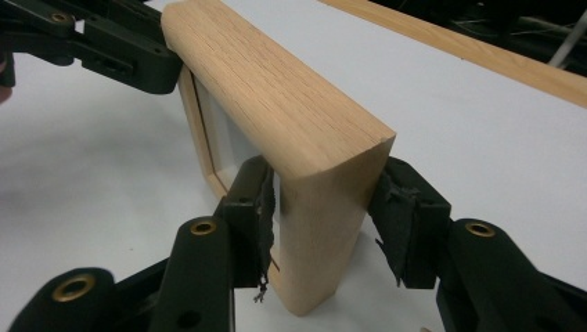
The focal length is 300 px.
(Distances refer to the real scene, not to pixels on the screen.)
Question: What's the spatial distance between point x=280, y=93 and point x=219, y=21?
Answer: 5.1 centimetres

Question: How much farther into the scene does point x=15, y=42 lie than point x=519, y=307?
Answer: 7.0 centimetres

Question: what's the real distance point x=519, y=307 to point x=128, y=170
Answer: 24.9 centimetres

